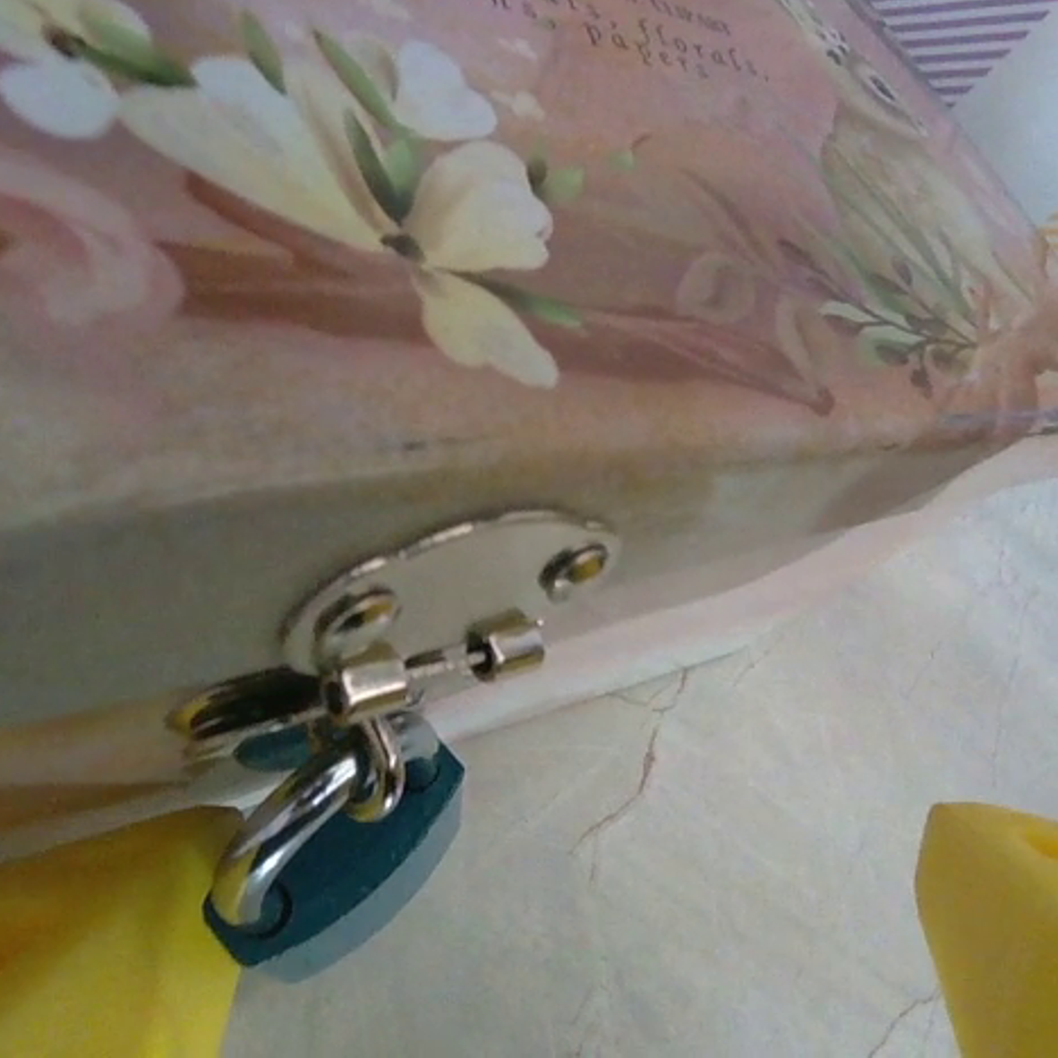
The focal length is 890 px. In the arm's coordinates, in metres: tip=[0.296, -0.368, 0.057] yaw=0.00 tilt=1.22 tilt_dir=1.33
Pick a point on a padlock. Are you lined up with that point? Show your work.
Padlock: pixel (331, 877)
Spot straight below the gripper: (430, 935)
Gap right in the image: about -0.024 m
Gap up in the image: about -0.005 m (measured in the arm's xy plane; from this camera angle, the point appears above the landing spot)
Image right, in the arm's axes = (cos(yaw), sin(yaw)) = (cos(0.00), sin(0.00)) = (1.000, 0.000)
Image up, in the arm's axes = (-sin(yaw), cos(yaw)) = (0.000, 1.000)
Move = gap right * image right + gap up * image up = -0.024 * (1.000, 0.000) + (-0.005) * (0.000, 1.000) = (-0.024, -0.005) m
New position = tip + move = (0.296, -0.368) + (-0.024, -0.005) = (0.272, -0.373) m
Length of the move = sqrt((-0.024)^2 + (-0.005)^2) = 0.025 m
Lined up (within 0.02 m)? 0.025 >= 0.02, so no
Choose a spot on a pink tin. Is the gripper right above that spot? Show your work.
Pink tin: pixel (547, 311)
Spot straight below the gripper: (430, 935)
Gap right in the image: about -0.030 m (measured in the arm's xy plane; from this camera angle, the point appears right of the landing spot)
Gap up in the image: about 0.024 m
Image right, in the arm's axes = (cos(yaw), sin(yaw)) = (cos(0.00), sin(0.00)) = (1.000, 0.000)
Image up, in the arm's axes = (-sin(yaw), cos(yaw)) = (0.000, 1.000)
Move = gap right * image right + gap up * image up = -0.030 * (1.000, 0.000) + 0.024 * (0.000, 1.000) = (-0.030, 0.024) m
New position = tip + move = (0.296, -0.368) + (-0.030, 0.024) = (0.266, -0.344) m
Length of the move = sqrt((-0.030)^2 + 0.024^2) = 0.038 m
Lined up (within 0.02 m)? 0.038 >= 0.02, so no
